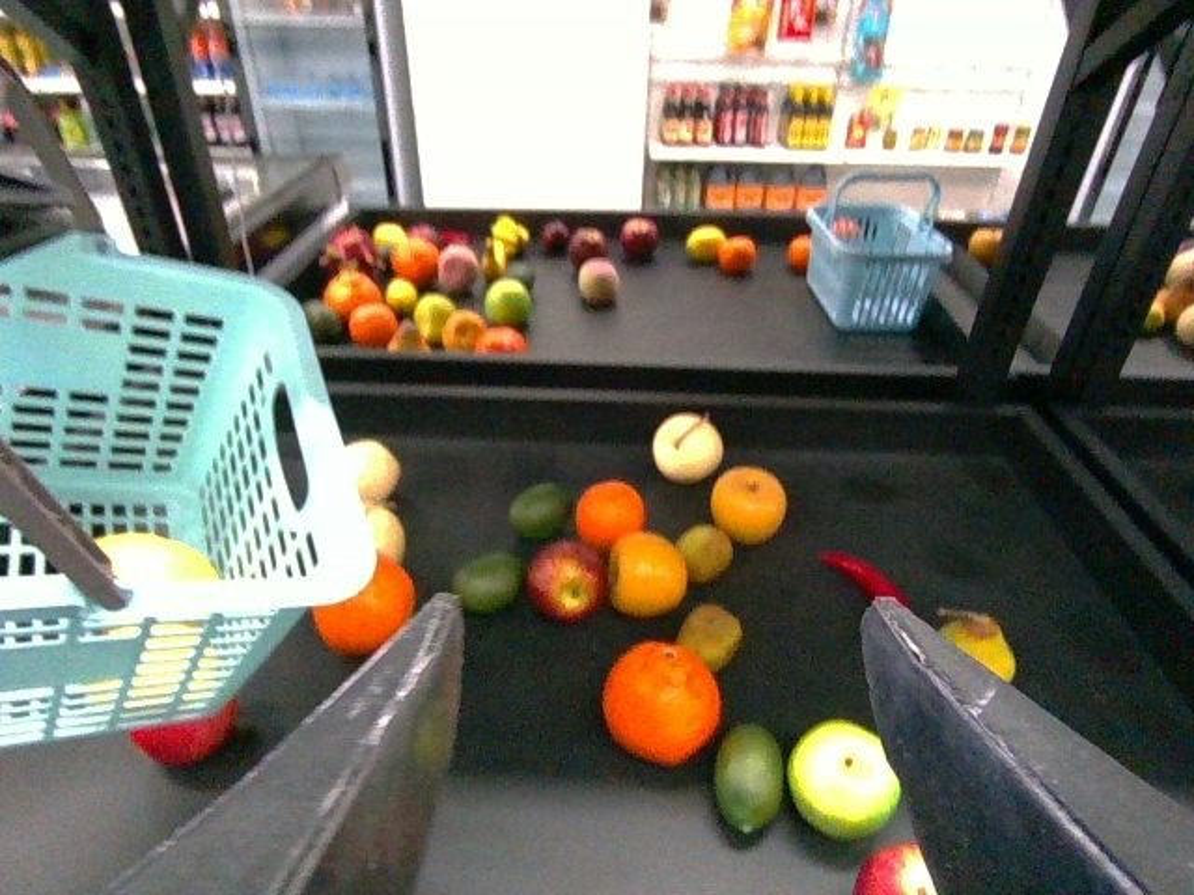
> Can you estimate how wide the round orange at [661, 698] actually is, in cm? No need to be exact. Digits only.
10
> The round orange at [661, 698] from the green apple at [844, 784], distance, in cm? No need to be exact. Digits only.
15
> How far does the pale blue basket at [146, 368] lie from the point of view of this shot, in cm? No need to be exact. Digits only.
53
